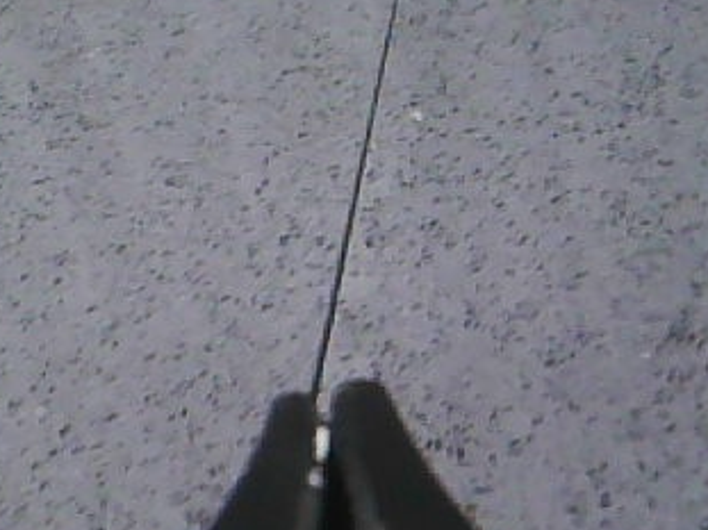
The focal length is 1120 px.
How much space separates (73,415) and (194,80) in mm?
135

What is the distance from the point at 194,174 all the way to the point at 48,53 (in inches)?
3.77

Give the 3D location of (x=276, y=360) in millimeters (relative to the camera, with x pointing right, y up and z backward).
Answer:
(-19, -23, -276)

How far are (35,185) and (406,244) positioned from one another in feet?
0.387

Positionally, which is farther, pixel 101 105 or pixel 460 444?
pixel 101 105

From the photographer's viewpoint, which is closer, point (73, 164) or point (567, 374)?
point (567, 374)

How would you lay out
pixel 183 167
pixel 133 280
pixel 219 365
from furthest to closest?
pixel 183 167
pixel 133 280
pixel 219 365

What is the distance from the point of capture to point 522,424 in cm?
25.5

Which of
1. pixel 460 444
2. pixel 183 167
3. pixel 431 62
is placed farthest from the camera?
pixel 431 62

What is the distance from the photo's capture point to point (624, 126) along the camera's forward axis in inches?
12.65

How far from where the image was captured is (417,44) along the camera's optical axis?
36.4cm

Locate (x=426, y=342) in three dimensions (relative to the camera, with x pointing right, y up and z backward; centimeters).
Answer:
(1.8, -1.9, -27.4)

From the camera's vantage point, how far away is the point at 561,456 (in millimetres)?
248

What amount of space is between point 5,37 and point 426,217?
18.7 cm

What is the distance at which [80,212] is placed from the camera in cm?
32.5

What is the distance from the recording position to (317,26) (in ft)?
1.243

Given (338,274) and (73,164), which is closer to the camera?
(338,274)

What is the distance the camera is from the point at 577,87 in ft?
1.105

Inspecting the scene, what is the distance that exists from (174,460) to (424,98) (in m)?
0.141

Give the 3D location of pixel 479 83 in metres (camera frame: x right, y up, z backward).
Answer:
(0.039, 0.056, -0.345)

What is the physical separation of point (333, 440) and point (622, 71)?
0.263 meters

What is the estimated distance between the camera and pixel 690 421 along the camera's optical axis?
24.9 centimetres

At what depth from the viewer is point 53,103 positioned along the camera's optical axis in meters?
0.366
